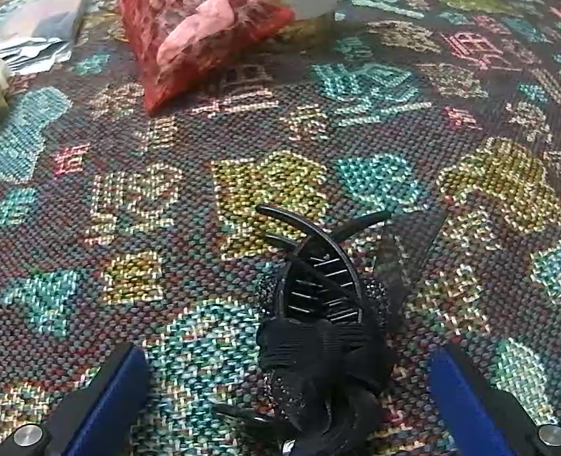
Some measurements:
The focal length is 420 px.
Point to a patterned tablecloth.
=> (493, 117)
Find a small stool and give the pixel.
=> I don't see any small stool in this image.
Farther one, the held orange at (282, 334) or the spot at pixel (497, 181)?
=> I don't see the held orange anywhere in the frame.
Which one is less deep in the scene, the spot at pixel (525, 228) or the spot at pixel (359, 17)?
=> The spot at pixel (525, 228)
